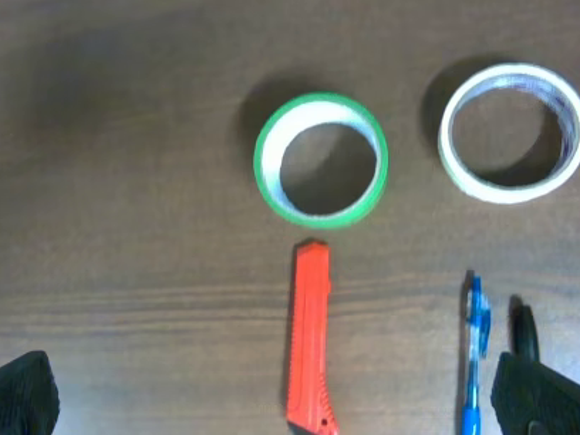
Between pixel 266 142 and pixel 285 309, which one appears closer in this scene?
pixel 266 142

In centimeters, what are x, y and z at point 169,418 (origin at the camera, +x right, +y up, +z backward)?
(-9.7, -16.2, -37.1)

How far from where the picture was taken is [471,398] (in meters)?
0.32

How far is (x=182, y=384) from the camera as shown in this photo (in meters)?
0.37

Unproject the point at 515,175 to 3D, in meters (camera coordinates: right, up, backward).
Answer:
(0.159, 0.030, -0.329)

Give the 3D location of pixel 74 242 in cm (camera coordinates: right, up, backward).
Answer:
(-18.9, -2.2, -39.9)

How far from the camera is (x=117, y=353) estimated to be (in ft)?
1.26

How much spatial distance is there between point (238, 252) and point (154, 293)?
80mm

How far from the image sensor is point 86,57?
0.41 metres

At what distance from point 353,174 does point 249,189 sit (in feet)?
0.27

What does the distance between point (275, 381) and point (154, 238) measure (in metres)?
0.15

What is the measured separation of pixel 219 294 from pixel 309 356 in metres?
0.09

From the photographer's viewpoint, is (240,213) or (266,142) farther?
(240,213)

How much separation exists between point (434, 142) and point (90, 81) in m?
0.30

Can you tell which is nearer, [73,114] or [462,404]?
[462,404]

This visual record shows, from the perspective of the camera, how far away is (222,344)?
14.38 inches

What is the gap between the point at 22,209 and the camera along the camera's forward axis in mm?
412

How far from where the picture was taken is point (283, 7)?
37.1cm

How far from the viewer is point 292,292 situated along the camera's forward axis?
356mm

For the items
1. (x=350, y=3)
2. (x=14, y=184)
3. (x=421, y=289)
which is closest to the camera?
(x=421, y=289)

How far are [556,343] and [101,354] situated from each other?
1.142 feet

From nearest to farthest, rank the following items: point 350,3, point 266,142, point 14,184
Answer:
1. point 266,142
2. point 350,3
3. point 14,184

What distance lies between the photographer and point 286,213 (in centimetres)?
31.0
